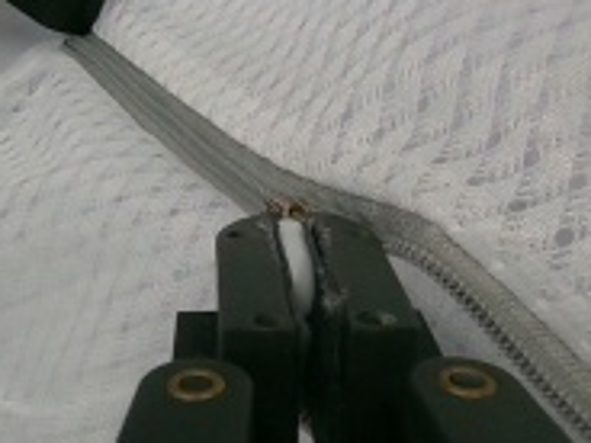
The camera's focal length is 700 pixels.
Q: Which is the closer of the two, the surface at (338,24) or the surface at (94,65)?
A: The surface at (338,24), by the look of it.
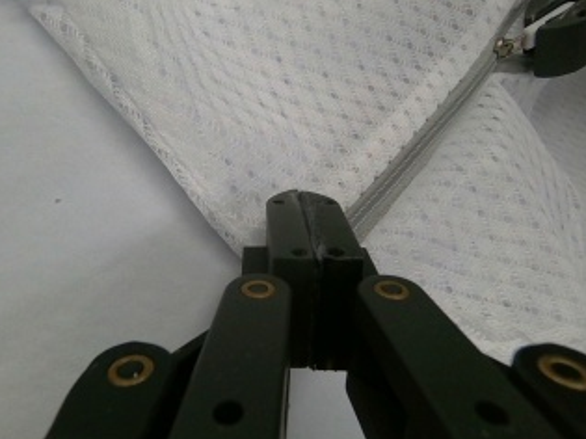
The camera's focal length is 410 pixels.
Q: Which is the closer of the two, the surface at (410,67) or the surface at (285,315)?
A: The surface at (285,315), by the look of it.
